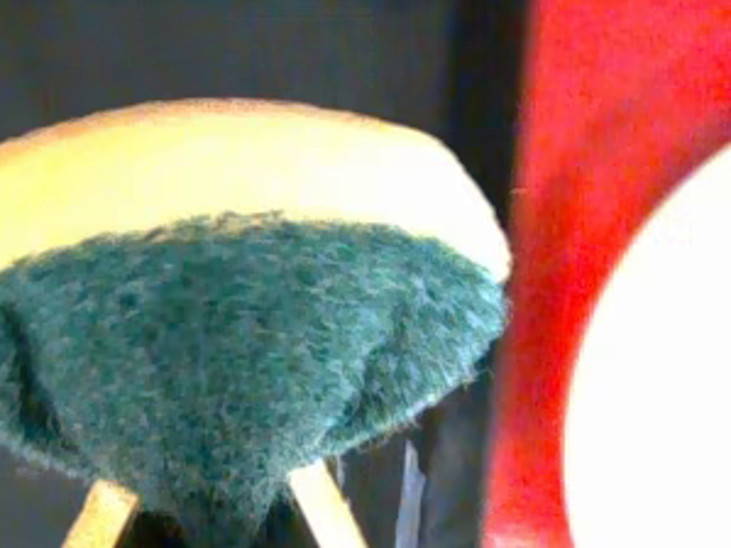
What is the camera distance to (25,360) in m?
0.071

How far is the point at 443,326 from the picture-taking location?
0.084 meters

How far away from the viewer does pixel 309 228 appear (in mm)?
68

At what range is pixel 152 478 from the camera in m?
0.075

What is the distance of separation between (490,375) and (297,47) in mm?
99

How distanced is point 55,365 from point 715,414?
0.221 meters

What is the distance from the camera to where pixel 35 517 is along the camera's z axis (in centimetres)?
21.3

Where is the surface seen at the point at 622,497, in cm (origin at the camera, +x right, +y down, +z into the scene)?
(7.1, 6.3, 24.5)

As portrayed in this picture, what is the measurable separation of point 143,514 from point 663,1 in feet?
0.705

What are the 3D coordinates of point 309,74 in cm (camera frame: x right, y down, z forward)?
(-1.6, -5.5, 21.6)

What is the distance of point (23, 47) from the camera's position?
7.84 inches

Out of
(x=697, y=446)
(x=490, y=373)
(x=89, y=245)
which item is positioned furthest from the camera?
(x=697, y=446)

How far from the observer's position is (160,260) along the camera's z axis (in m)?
0.066

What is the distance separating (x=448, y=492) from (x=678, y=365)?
7.9 centimetres

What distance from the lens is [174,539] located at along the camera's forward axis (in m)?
0.073

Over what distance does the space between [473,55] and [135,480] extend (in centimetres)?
16.5

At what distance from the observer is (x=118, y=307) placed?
0.068m

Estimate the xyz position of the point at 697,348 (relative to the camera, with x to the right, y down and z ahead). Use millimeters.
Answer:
(92, 20, 246)

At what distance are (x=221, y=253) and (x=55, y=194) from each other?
0.016 m

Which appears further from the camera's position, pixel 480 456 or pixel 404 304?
pixel 480 456

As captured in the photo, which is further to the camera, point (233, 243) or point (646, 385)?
point (646, 385)

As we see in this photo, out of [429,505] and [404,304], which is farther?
[429,505]

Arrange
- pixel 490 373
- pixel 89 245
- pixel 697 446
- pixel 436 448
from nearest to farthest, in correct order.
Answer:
pixel 89 245
pixel 490 373
pixel 436 448
pixel 697 446
